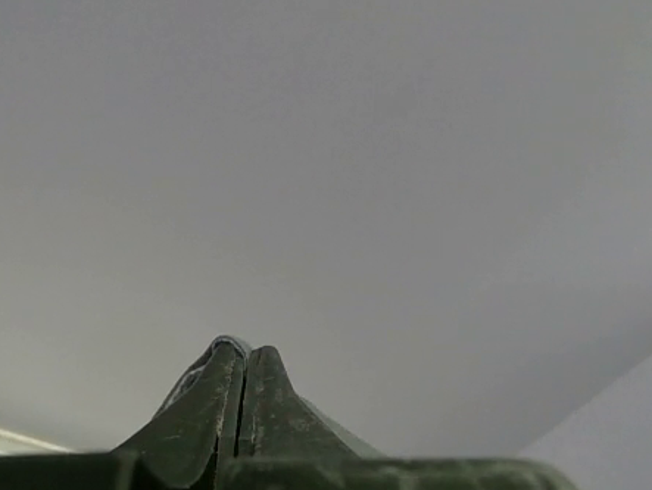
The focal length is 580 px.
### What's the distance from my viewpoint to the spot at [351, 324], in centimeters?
71.1 cm

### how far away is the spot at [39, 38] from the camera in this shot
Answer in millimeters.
446 mm

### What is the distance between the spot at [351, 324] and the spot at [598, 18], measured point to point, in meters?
0.404 m

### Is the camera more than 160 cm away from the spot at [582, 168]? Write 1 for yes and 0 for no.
0

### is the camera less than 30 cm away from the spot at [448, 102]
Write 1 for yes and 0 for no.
0

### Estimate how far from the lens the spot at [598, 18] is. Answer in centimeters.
58.1 cm

